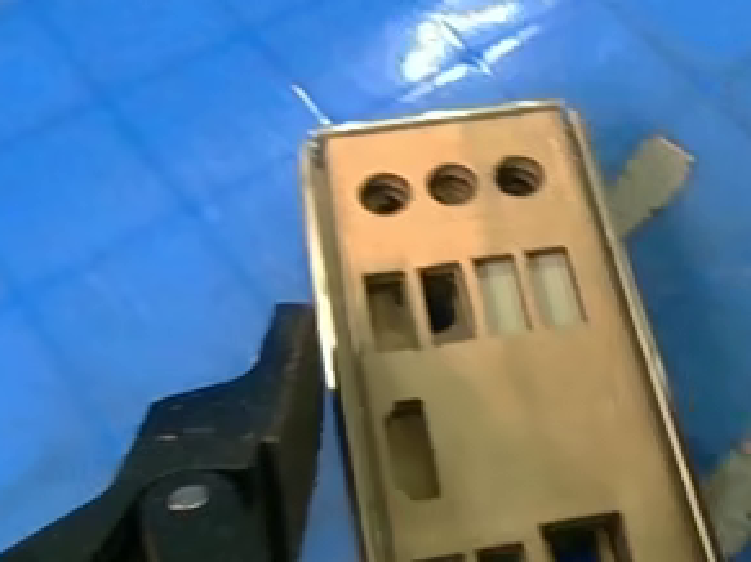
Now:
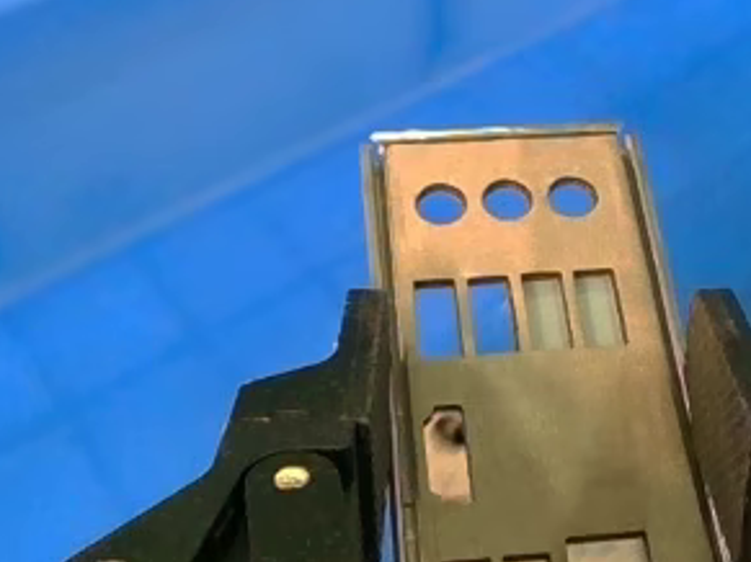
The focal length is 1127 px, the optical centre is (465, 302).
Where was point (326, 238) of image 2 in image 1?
[260, 2]
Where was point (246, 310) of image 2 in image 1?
[163, 78]
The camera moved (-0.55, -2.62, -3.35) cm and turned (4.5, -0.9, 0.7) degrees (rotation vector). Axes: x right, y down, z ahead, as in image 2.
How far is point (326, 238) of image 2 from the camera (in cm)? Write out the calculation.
Same point in image 1: (260, 2)
Lens distortion: small
Corrected for the turn = (260, 2) rotated by (-4.5, 0.9, -0.7) degrees = (279, 98)
Parallax in y = 98 - 238 = -140 px
Pixels from centre = 98 - 302 = -204 px
Depth = (focal length · move down - pixels from centre · move ahead) / parallax = (1127 · (-2.62) - (-204) · (-3.35)) / (-140) = (-2952.74 - 683.4) / (-140) = -3636.14 / (-140) = 26.0 cm
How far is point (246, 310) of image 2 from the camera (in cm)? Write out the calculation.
Same point in image 1: (163, 78)
Lens distortion: small
Corrected for the turn = (163, 78) rotated by (-4.5, 0.9, -0.7) degrees = (183, 173)
Parallax in y = 173 - 310 = -137 px
Pixels from centre = 173 - 302 = -129 px
Depth = (focal length · move down - pixels from centre · move ahead) / parallax = (1127 · (-2.62) - (-129) · (-3.35)) / (-137) = (-2952.74 - 432.15) / (-137) = -3384.89 / (-137) = 24.7 cm
